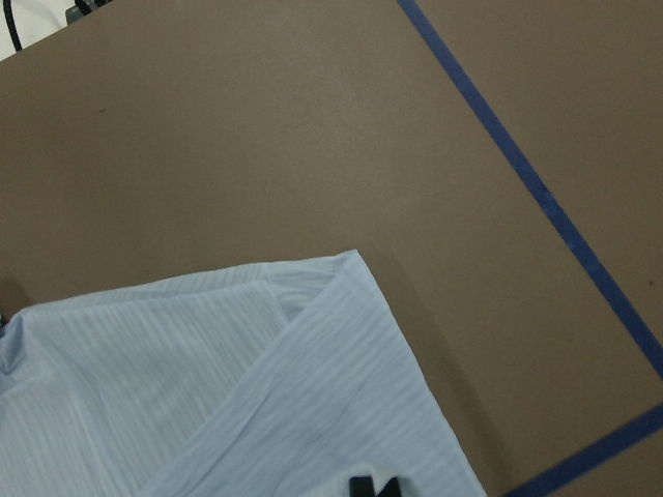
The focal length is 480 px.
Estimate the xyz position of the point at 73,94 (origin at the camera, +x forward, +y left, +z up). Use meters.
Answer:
(0.330, 0.179, 0.105)

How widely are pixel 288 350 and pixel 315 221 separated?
0.255 ft

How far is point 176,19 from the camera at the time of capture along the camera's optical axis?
0.338 m

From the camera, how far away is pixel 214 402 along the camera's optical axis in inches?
10.46

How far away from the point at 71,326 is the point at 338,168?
0.186 meters

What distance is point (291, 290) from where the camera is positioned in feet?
0.912

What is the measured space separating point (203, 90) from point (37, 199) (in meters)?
0.129

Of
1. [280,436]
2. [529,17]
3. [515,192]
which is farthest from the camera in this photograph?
[529,17]

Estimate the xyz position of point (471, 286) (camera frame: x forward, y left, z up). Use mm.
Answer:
(269, -78, -22)

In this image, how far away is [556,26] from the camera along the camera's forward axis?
0.307 metres

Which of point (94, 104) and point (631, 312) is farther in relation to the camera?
point (94, 104)

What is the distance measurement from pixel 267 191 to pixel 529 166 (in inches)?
6.24

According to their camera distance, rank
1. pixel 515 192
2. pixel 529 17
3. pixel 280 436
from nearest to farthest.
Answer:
1. pixel 280 436
2. pixel 515 192
3. pixel 529 17

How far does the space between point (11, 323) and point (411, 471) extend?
9.80 inches

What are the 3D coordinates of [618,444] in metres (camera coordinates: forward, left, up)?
(0.242, -0.145, -0.100)

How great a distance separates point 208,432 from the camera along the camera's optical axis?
26.2cm

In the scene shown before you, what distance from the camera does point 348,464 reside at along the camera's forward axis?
24.8 cm

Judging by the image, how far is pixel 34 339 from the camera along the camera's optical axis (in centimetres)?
28.6

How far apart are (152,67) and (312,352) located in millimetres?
223

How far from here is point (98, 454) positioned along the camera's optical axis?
0.264m

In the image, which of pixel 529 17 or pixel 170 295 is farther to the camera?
pixel 529 17

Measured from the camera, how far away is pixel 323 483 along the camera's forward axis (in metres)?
0.248

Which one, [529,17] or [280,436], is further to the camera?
[529,17]
